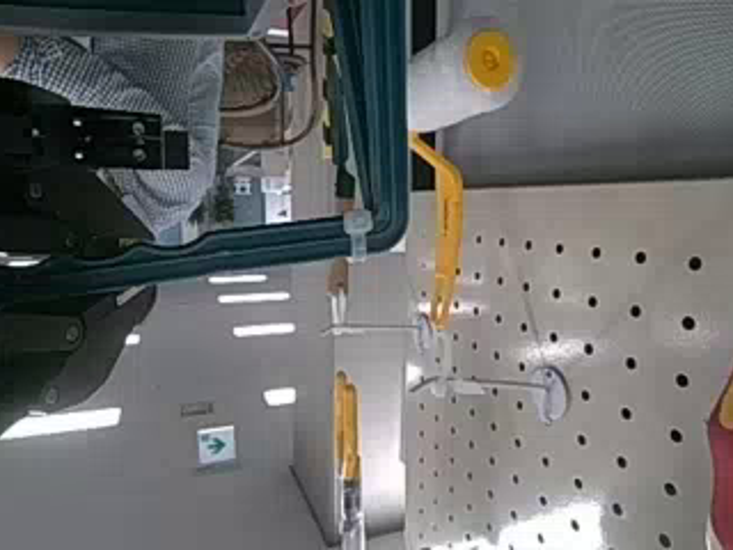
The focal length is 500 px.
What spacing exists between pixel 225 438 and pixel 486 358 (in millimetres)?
3345

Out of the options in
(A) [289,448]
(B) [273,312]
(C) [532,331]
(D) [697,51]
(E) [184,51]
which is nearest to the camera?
(D) [697,51]

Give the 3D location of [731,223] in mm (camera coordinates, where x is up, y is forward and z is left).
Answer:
(23, 225, -164)

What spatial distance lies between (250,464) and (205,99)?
9.354ft

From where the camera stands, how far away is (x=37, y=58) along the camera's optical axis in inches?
31.68

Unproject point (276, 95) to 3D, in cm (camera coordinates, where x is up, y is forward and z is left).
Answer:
(51.6, 142.2, 26.0)

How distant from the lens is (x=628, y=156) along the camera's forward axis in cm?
30.7

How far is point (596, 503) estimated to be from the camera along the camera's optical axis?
0.301 meters

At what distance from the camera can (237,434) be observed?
343.4cm

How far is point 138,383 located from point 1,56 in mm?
3012

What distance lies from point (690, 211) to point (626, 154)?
7.9 cm

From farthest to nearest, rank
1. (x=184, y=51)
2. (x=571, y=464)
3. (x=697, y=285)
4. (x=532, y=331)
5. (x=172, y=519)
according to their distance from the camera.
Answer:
1. (x=172, y=519)
2. (x=184, y=51)
3. (x=532, y=331)
4. (x=571, y=464)
5. (x=697, y=285)

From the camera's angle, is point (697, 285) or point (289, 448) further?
point (289, 448)

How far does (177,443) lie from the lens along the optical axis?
326.3 centimetres

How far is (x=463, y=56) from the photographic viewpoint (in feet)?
0.755

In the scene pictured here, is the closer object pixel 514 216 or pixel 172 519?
pixel 514 216

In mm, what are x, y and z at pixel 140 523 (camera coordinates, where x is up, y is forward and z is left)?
(-1481, 2885, 1341)

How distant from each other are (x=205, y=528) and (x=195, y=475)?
1.255 ft

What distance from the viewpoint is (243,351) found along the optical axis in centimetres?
380.1

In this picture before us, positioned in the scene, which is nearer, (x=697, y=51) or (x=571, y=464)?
(x=697, y=51)

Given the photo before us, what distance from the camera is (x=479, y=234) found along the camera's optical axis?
1.315 ft

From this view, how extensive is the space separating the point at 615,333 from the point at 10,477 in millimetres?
3660

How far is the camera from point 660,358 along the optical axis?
0.847 feet
